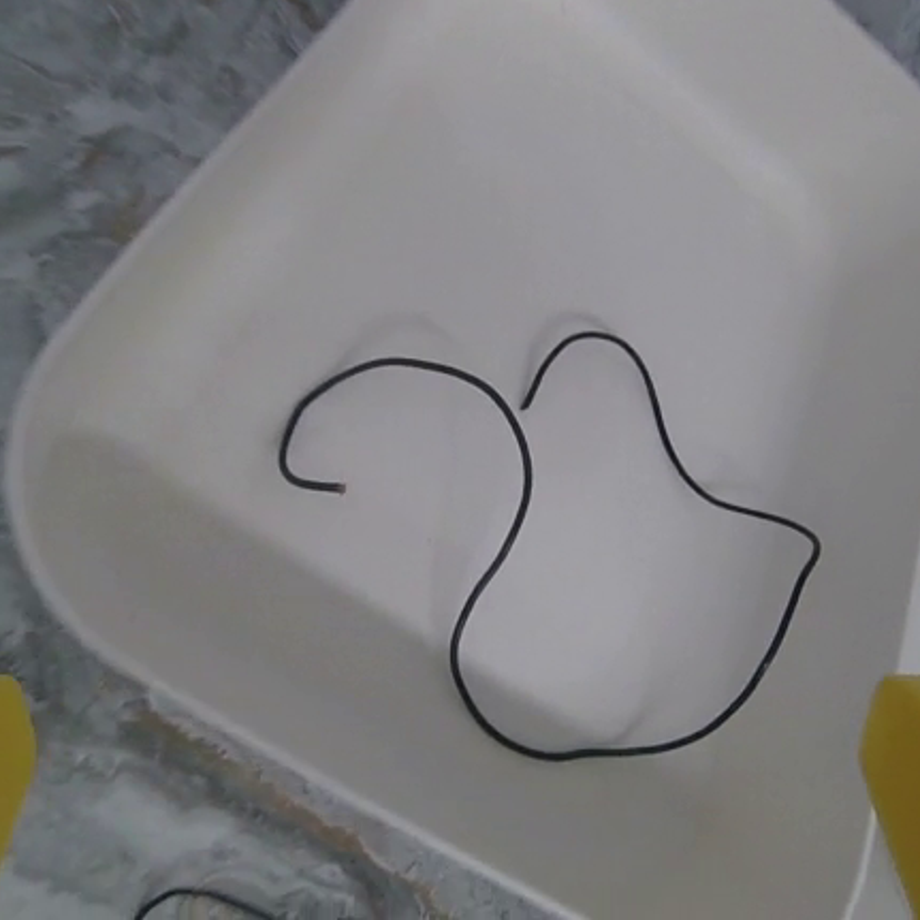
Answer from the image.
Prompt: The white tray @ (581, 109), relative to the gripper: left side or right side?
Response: right

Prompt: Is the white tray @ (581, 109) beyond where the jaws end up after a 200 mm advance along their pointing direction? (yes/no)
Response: Yes

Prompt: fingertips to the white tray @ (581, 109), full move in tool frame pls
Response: 62 mm to the right, 31 mm up and 329 mm forward

